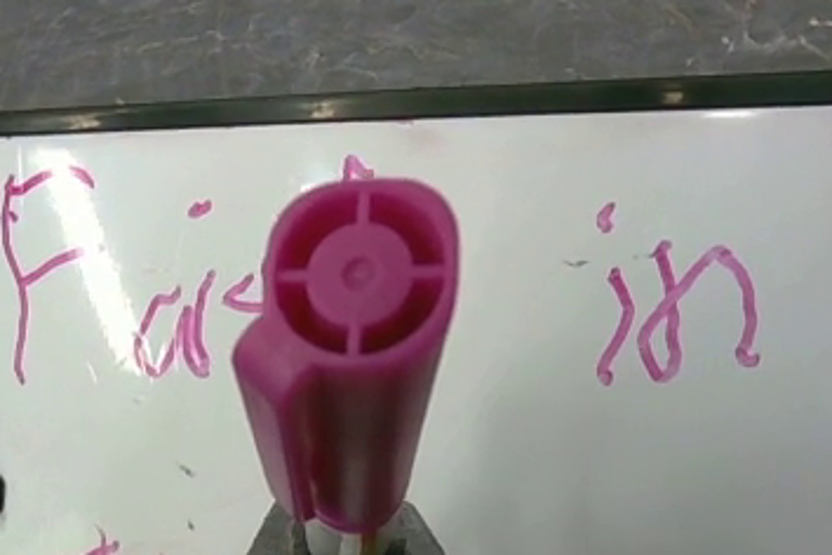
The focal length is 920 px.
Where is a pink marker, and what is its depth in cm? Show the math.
Location: (337, 360)
Edge pixels: (253, 324), (435, 371)
Size in pixels = √((435 - 253)² + (371 - 324)²) = 188 px
True size ≈ 1.4 cm
Distance from the camera = focal length · true size / size in pixels = 920 · 1.4 / 188 = 6.9 cm
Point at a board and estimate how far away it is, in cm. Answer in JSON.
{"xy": [772, 424], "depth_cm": 16.6}
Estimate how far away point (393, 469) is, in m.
0.083
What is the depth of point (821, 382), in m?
0.162
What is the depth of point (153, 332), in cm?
20.9
